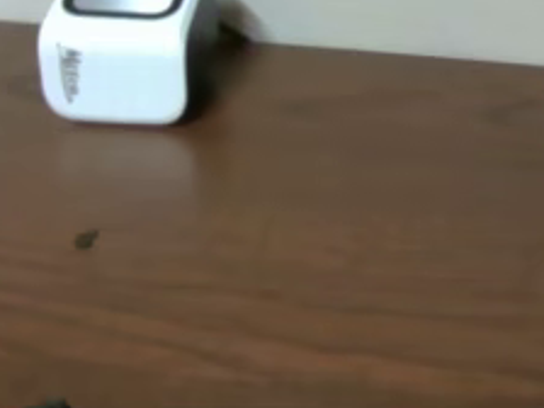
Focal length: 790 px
The camera sees the surface at (465, 219) at a depth of 41.8 cm.
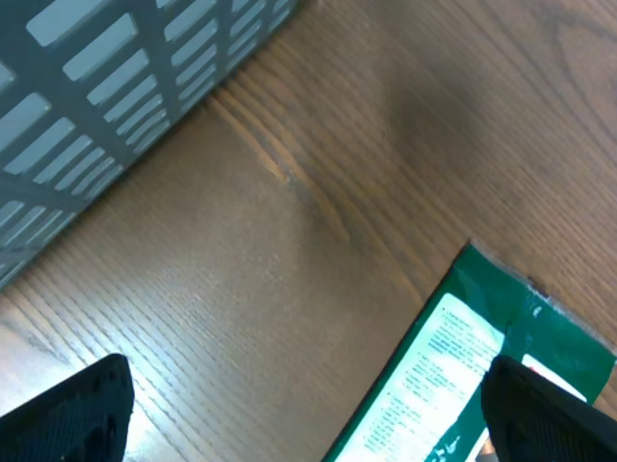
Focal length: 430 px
The camera sees the surface at (200, 102) at a depth of 29.9 cm.
